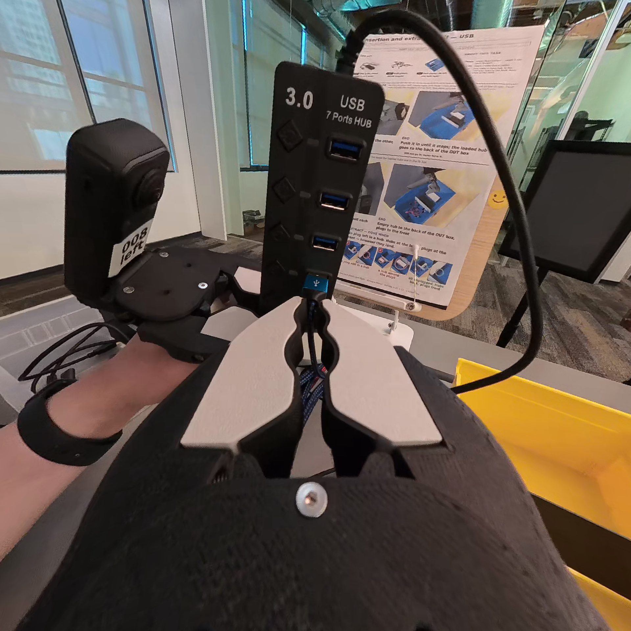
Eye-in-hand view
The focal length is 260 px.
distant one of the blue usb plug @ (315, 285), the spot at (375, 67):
The spot at (375, 67)
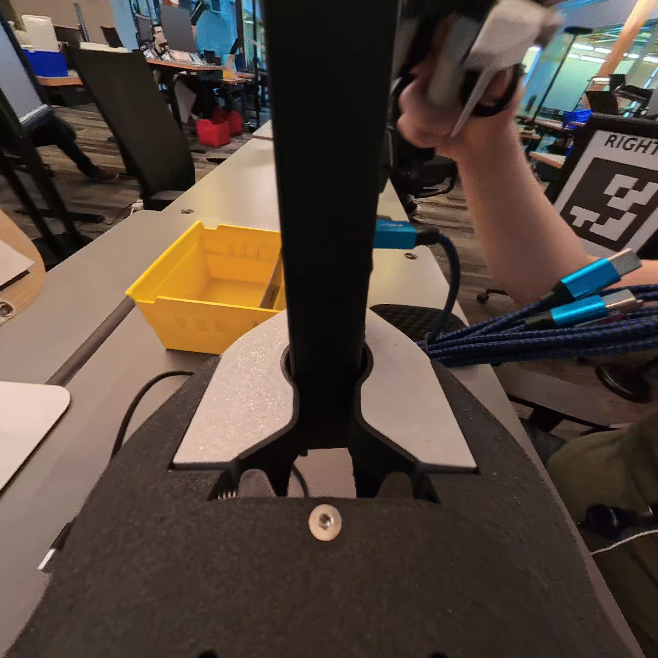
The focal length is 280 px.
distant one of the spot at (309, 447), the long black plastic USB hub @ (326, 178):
The spot at (309, 447)
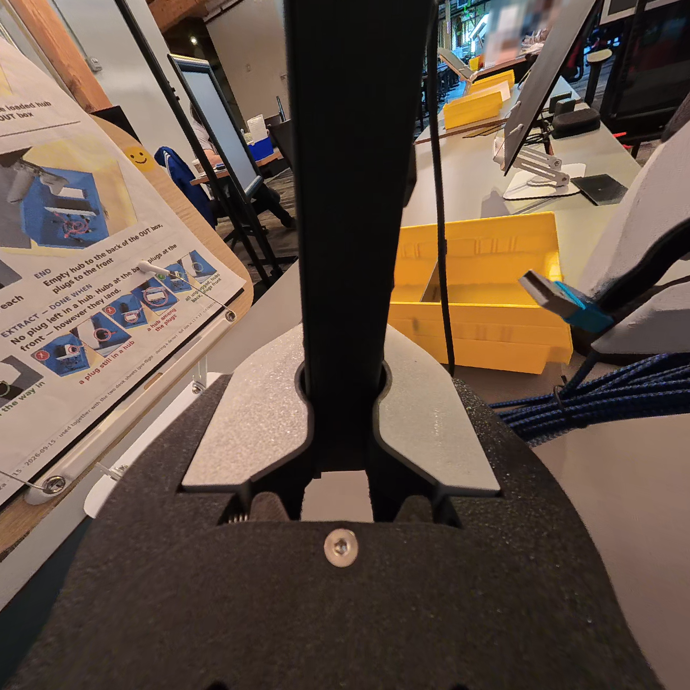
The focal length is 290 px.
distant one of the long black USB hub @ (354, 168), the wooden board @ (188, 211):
The wooden board
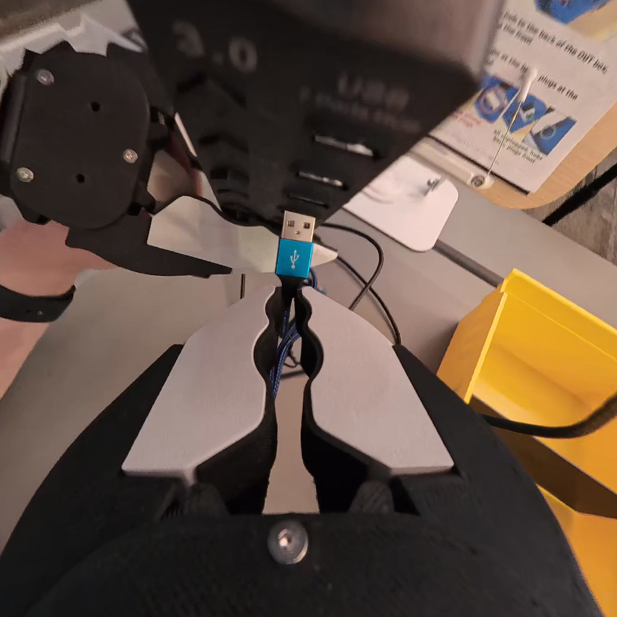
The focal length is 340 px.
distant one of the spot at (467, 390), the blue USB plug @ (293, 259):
The spot at (467, 390)
